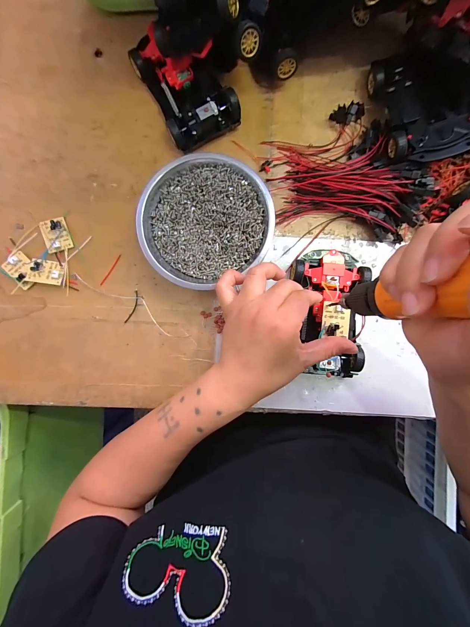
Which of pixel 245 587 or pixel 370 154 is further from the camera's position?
pixel 370 154

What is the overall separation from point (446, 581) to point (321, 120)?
44.7 cm

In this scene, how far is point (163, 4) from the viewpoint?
0.849ft

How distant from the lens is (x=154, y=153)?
12.94 inches

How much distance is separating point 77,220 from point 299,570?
40.4 cm

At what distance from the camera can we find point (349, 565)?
0.603 feet

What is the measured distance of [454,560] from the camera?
7.49 inches

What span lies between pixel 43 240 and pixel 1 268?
0.191ft

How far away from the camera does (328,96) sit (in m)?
0.327

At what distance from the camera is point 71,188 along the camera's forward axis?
1.064 ft

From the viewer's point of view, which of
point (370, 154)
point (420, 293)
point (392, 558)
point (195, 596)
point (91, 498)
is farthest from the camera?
point (370, 154)

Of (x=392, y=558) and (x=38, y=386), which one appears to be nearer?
(x=392, y=558)

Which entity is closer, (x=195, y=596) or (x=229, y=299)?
(x=195, y=596)

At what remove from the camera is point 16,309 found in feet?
1.060

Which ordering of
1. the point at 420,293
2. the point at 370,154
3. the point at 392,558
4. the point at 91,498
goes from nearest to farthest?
the point at 420,293 → the point at 392,558 → the point at 91,498 → the point at 370,154

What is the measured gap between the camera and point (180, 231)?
0.980ft

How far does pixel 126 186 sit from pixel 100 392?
256 millimetres

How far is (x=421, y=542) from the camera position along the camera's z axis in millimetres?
198

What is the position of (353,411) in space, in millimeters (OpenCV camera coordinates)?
(144, 119, 316)

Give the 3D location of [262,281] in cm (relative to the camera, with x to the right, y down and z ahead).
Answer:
(2.5, -3.0, 24.3)

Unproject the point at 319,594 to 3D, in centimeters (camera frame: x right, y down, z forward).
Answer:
(5.4, 18.1, 16.9)

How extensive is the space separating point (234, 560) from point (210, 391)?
0.391 feet

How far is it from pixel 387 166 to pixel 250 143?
162 mm
